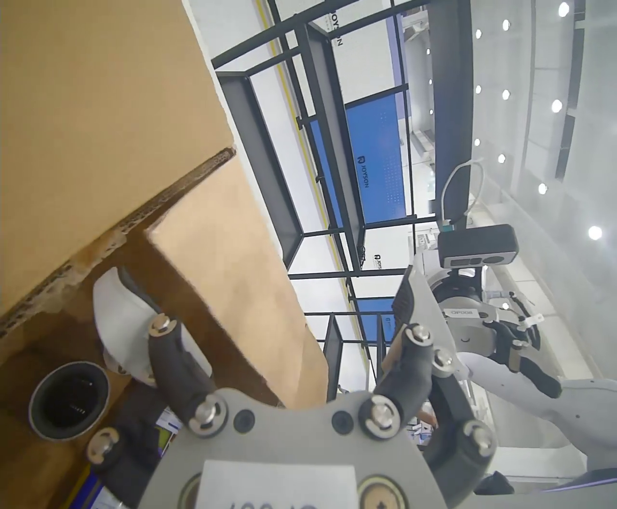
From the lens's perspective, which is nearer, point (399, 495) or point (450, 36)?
point (399, 495)

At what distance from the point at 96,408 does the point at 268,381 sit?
0.411ft

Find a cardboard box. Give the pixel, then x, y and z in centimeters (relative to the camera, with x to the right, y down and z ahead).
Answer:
(95, 95), at (-8.1, -6.6, 8.6)

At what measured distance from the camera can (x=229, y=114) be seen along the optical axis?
462 mm

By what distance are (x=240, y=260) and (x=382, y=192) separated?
9.788 ft

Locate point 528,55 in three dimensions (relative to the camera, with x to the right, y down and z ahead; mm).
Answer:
(3896, -3392, 3307)

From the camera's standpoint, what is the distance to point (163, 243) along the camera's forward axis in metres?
0.113

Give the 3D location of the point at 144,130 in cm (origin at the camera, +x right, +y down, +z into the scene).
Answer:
(-7.3, -6.2, 10.8)

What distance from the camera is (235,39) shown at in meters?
1.621

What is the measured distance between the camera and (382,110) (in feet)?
7.533

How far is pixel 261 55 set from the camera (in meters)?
1.922

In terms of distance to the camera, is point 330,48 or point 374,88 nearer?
point 330,48

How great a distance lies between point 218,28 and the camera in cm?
144.4

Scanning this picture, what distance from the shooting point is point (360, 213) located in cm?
108.0

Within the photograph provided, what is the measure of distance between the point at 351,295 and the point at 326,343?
8.157ft

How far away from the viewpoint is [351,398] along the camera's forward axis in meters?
0.062

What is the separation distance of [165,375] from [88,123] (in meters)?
0.099

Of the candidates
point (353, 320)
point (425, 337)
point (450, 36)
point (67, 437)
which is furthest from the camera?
point (353, 320)
